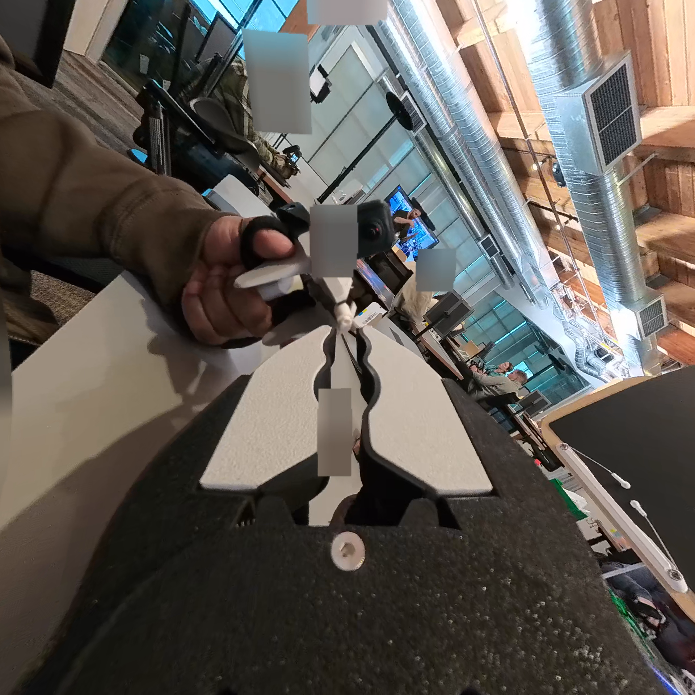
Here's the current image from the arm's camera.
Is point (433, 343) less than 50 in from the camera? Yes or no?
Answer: no
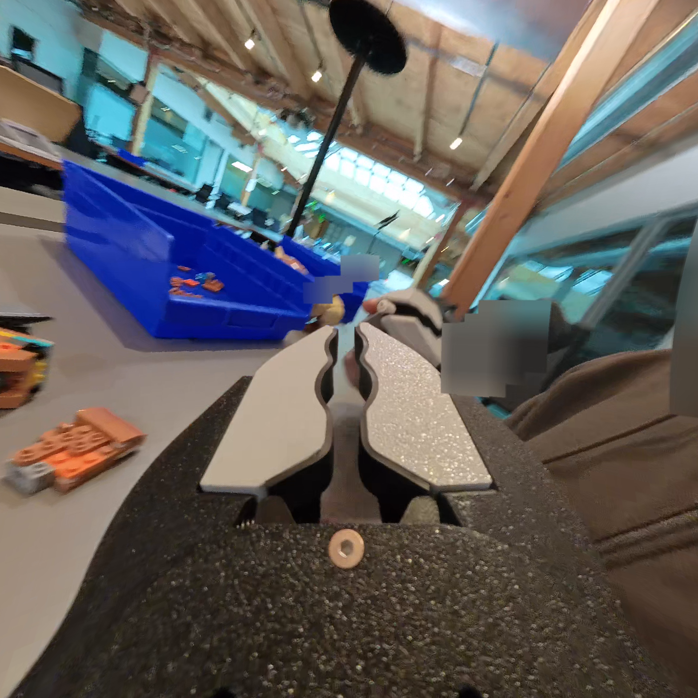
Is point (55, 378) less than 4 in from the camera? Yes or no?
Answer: no
